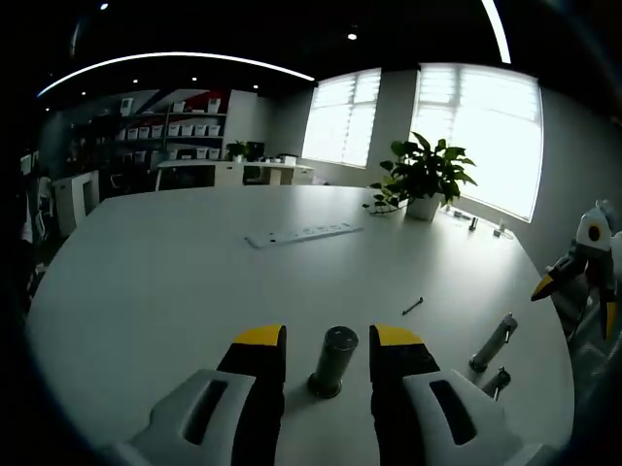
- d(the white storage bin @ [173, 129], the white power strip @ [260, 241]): 201.0in
